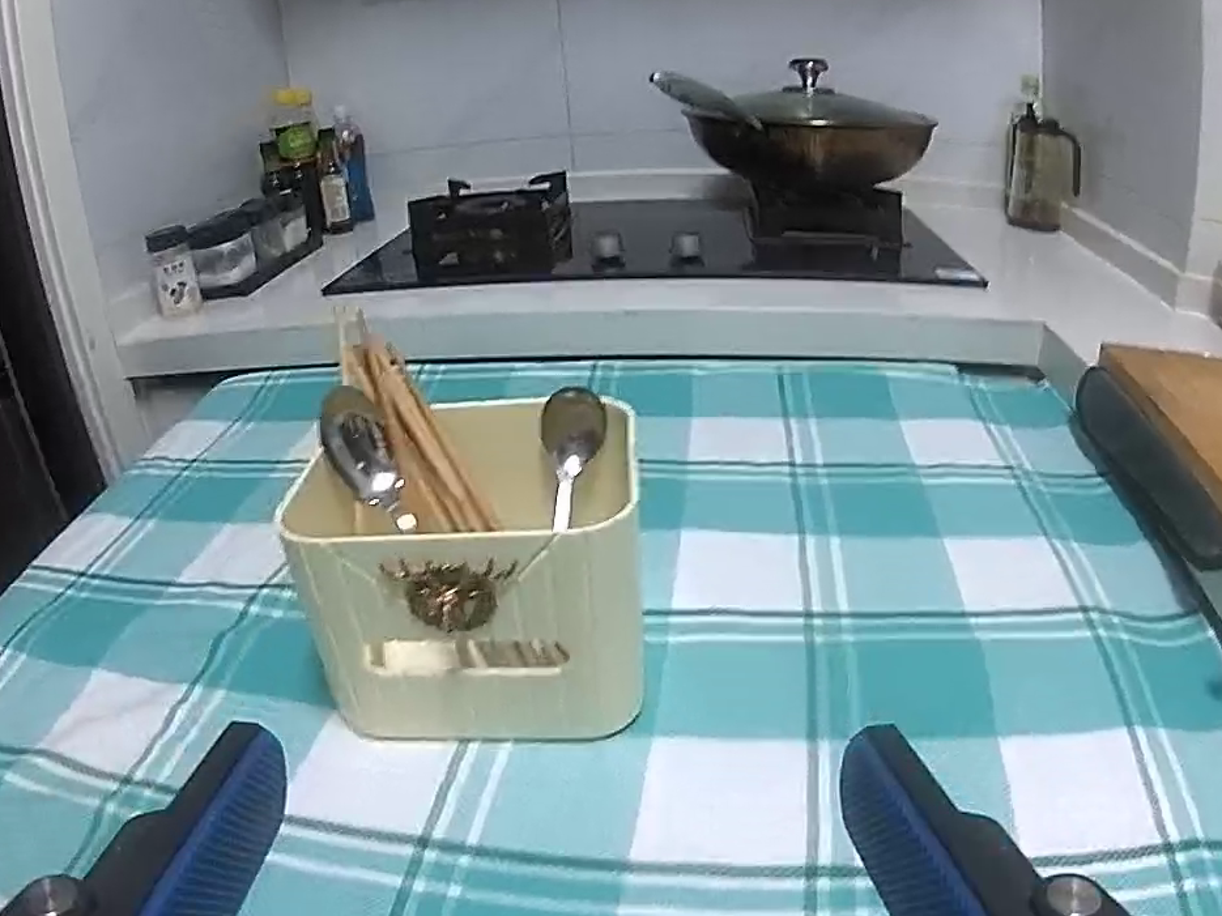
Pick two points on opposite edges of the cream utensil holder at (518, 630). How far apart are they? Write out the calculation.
Physical size ≈ 15.1 cm
Opposite edges: (292, 578), (638, 566)
Size in pixels = √((638 − 292)² + (578 − 566)²) = 346 px
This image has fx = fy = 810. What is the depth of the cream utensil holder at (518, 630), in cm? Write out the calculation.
Distance from the camera = focal length × physical size ÷ size in pixels = 810 × 15.1 ÷ 346 = 35.3 cm
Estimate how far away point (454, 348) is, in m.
0.787
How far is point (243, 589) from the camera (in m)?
0.505
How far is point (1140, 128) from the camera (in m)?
0.716
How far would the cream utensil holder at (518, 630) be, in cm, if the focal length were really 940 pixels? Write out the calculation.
Distance from the camera = focal length × physical size ÷ size in pixels = 940 × 15.1 ÷ 346 = 41.0 cm
